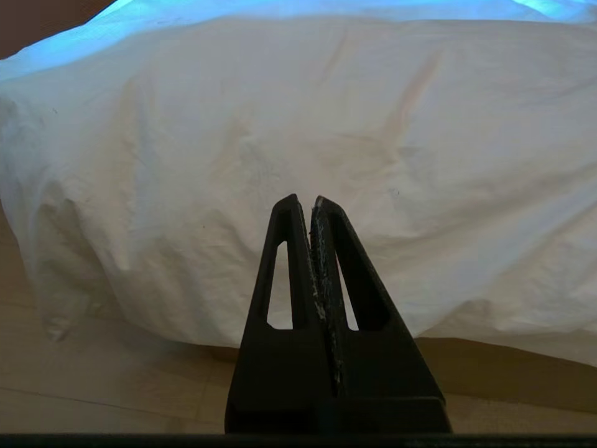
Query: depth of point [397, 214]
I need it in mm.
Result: 408 mm
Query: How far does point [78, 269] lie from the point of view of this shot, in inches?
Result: 20.0 in
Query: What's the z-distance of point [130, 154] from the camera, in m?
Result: 0.432 m
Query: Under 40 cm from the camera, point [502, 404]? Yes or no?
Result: No
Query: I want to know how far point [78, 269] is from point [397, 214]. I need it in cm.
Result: 40.4 cm
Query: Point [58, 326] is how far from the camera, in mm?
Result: 582 mm
